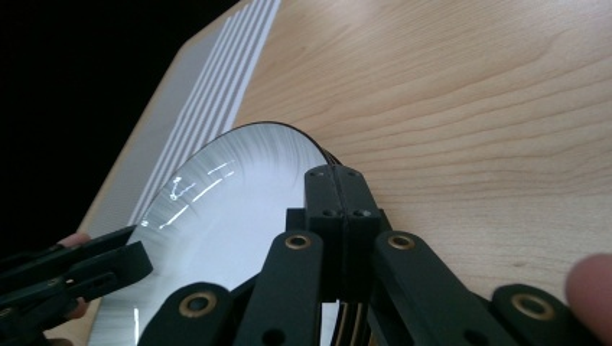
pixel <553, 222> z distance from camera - 11 centimetres
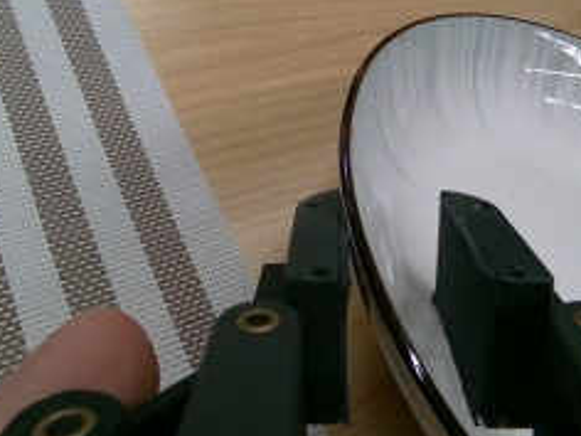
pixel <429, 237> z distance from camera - 15 centimetres
